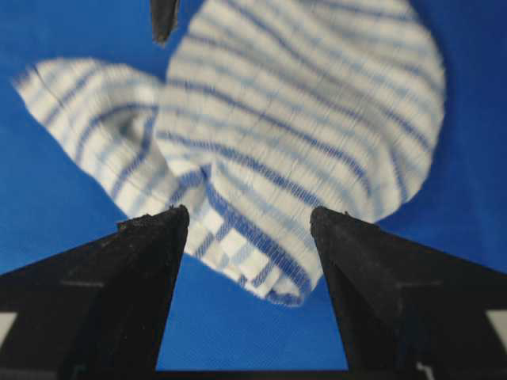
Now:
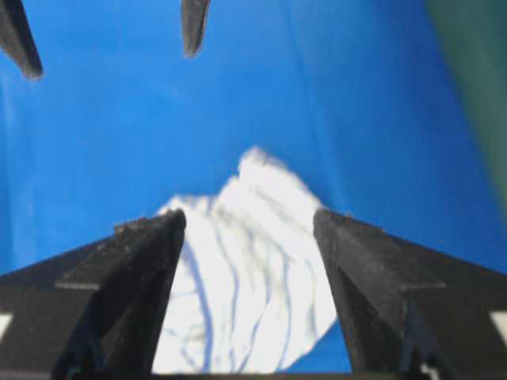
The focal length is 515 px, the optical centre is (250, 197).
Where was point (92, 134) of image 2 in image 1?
out of view
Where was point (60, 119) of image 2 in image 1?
out of view
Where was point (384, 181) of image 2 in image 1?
out of view
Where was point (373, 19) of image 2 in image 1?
out of view
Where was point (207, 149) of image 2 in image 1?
out of view
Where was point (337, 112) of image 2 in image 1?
out of view
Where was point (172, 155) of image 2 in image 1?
out of view
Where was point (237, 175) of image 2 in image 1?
out of view
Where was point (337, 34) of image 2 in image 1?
out of view
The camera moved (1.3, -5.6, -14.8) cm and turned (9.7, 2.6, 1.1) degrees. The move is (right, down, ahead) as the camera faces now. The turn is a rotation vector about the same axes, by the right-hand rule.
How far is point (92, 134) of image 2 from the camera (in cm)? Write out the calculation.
Match in image 1: out of view, so can't triangulate
Estimated depth ≈ 46.1 cm
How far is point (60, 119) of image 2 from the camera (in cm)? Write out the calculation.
Match in image 1: out of view, so can't triangulate
Estimated depth ≈ 46.2 cm
